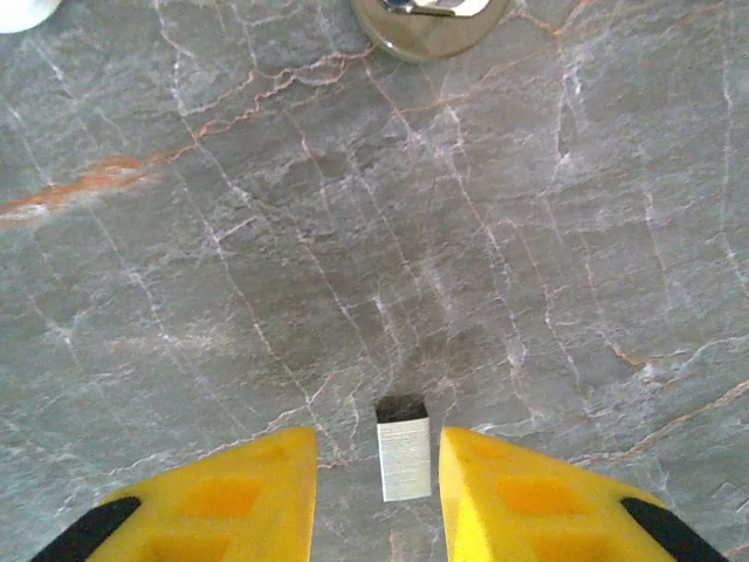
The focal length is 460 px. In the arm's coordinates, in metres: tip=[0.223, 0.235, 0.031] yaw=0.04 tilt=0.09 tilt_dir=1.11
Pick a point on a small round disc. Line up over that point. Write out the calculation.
Small round disc: pixel (412, 38)
Where the gripper would land: (377, 397)
Error right in the image ≈ 0.006 m
Error up in the image ≈ 0.076 m
Image right, in the arm's axes = (cos(yaw), sin(yaw)) = (cos(0.04), sin(0.04)) = (0.999, 0.040)
Image up, in the arm's axes = (-sin(yaw), cos(yaw)) = (-0.040, 0.999)
Move = error right · image right + error up · image up = 0.006 · (0.999, 0.040) + 0.076 · (-0.040, 0.999) = (0.003, 0.076) m
New position = tip + move = (0.223, 0.235) + (0.003, 0.076) = (0.226, 0.311) m
Distance to move = √(0.003² + 0.076²) = 0.076 m
Lined up before the move (within 0.02 m)? 0.076 ≥ 0.02, so no
